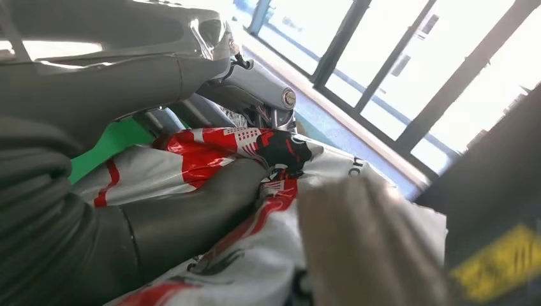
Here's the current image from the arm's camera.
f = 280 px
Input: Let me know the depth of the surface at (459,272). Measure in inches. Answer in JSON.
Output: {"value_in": 8.3}
